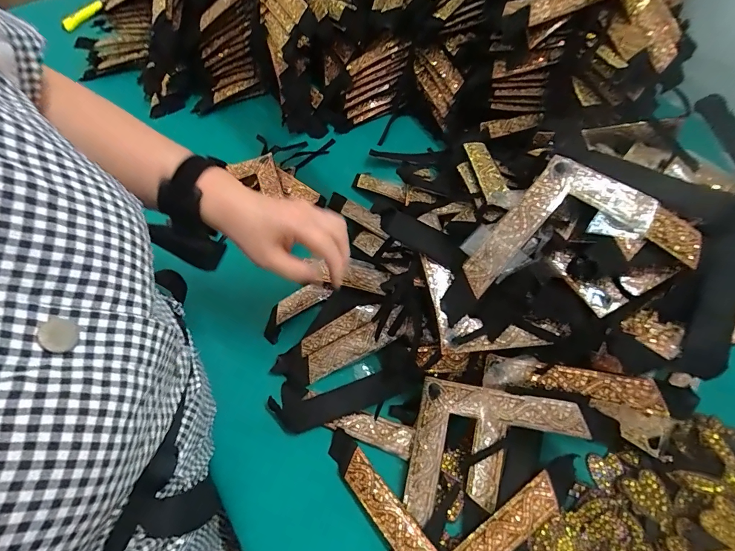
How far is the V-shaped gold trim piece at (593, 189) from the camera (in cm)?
35.0
